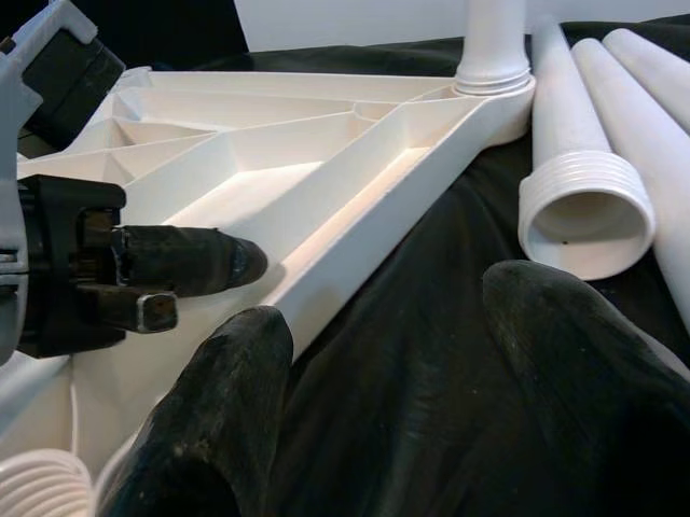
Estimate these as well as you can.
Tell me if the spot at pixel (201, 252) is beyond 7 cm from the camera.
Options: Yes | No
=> Yes
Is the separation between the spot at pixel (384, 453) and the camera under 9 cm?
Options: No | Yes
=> No
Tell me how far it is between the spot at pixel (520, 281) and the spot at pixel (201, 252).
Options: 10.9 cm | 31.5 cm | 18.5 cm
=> 10.9 cm
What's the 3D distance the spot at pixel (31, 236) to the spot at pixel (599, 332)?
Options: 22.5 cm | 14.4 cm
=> 14.4 cm
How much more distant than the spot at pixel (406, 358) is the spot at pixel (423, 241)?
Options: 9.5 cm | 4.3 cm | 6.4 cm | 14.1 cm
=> 6.4 cm
